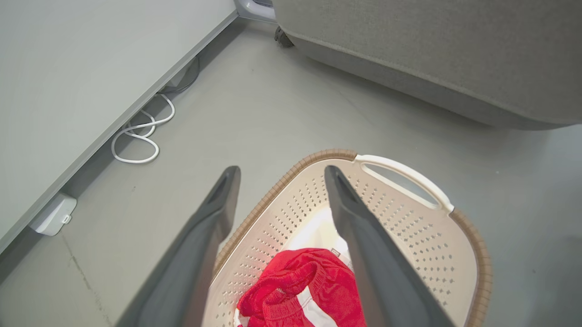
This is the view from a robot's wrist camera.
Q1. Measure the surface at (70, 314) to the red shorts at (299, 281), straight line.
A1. Around 46.7 centimetres

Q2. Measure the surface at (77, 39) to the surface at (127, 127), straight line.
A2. Around 24.4 centimetres

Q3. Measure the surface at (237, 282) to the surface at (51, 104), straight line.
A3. Around 47.6 centimetres

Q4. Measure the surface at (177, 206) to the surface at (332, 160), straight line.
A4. Around 35.7 centimetres

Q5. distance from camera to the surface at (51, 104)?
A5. Around 39.6 centimetres

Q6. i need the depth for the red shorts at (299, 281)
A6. Around 30.5 centimetres

